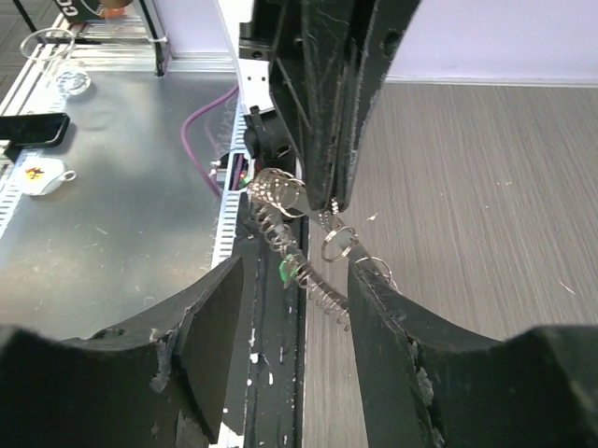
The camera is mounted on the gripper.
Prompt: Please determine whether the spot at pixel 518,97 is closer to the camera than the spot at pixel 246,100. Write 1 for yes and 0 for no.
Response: 0

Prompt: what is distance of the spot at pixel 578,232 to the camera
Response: About 0.558 m

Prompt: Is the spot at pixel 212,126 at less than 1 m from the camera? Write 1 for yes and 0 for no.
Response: 1

